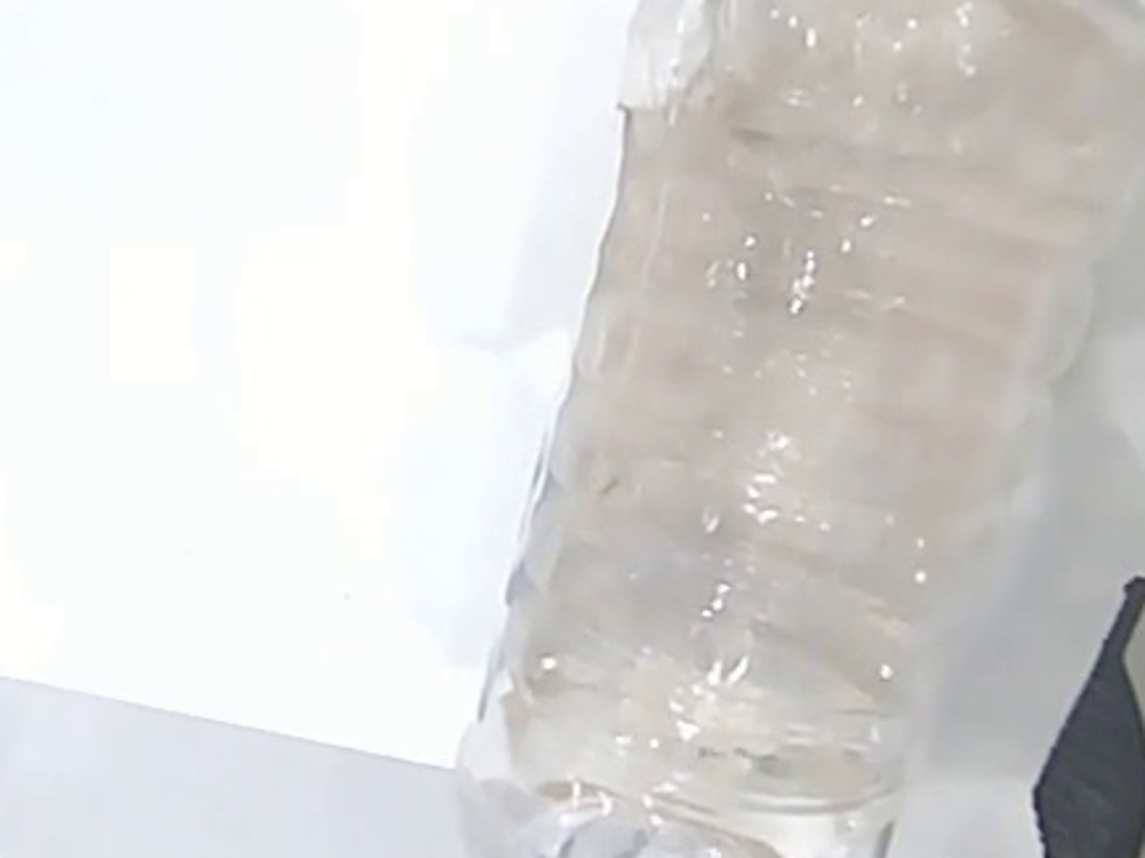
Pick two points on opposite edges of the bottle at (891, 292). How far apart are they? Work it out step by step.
Real size ≈ 6.0 cm
Edges: (617, 195), (1071, 356)
Apparent size = √((1071 - 617)² + (356 - 195)²) = 482 px
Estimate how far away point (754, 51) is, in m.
0.142
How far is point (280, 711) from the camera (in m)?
0.252
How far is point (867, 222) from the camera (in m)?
0.144
